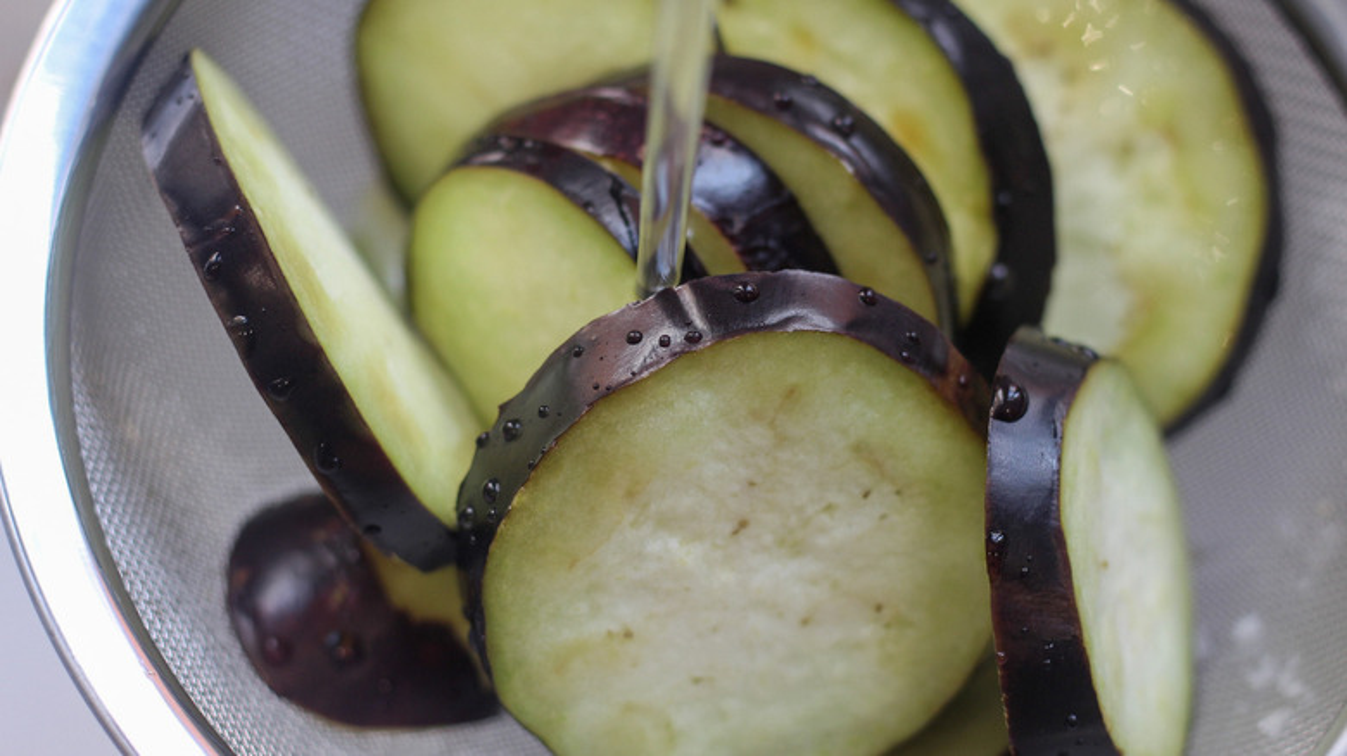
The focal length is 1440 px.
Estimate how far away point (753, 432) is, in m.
0.182
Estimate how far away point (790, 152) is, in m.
0.206
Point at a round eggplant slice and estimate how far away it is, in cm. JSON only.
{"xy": [313, 321], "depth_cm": 18.3}
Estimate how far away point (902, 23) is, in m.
0.219
